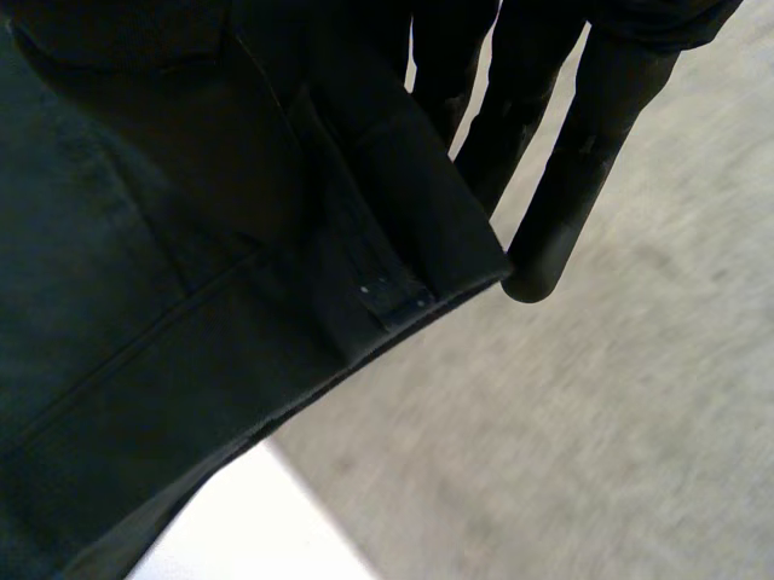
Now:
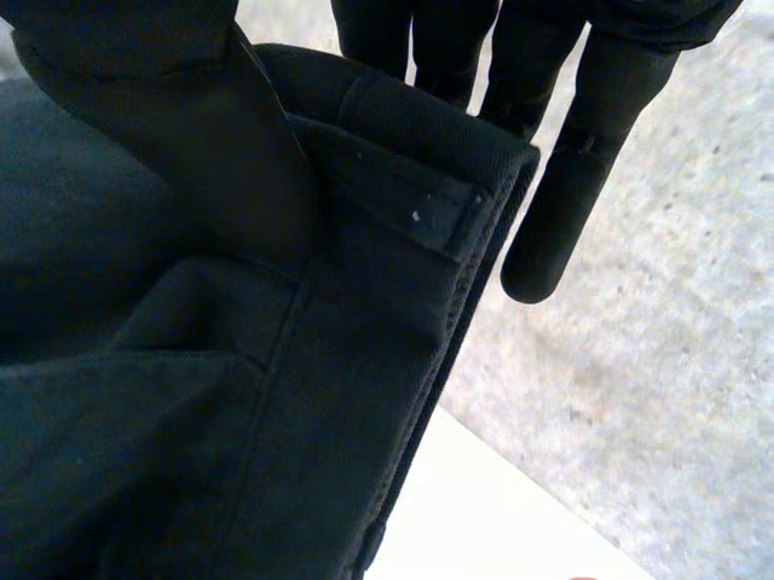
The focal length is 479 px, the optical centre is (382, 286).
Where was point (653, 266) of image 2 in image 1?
[546, 439]
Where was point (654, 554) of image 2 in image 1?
out of view
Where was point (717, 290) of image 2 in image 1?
[597, 473]
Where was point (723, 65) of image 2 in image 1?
[617, 280]
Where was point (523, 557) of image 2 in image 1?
out of view
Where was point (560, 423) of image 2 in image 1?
[449, 572]
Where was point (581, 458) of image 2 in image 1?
out of view
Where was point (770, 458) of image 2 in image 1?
out of view
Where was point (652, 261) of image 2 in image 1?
[545, 435]
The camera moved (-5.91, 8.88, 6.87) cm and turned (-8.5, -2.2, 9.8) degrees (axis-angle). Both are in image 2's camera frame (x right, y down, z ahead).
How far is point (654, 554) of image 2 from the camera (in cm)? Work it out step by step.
Same point in image 1: out of view, so can't triangulate
Depth by eye ≈ 60.0 cm
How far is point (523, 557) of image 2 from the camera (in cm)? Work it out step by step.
Same point in image 1: out of view, so can't triangulate
Depth by eye ≈ 46.7 cm
